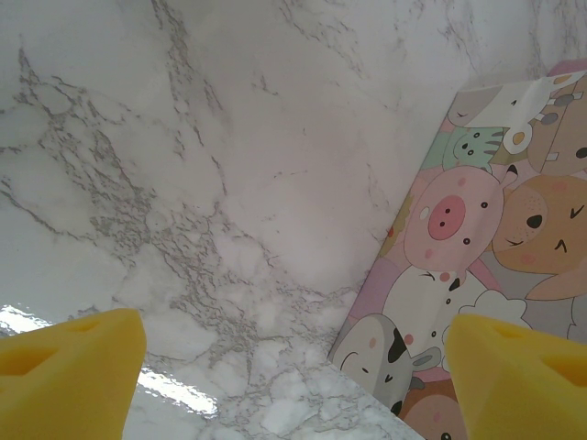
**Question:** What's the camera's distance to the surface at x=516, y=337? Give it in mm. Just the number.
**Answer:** 76

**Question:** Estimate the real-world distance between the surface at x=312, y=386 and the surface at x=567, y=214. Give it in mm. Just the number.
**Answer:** 171

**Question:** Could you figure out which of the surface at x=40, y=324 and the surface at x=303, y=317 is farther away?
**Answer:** surface at x=303, y=317

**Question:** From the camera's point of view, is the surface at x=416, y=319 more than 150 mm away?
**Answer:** yes

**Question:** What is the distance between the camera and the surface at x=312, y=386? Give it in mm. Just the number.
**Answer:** 228

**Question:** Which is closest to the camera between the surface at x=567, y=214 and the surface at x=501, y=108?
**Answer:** surface at x=567, y=214

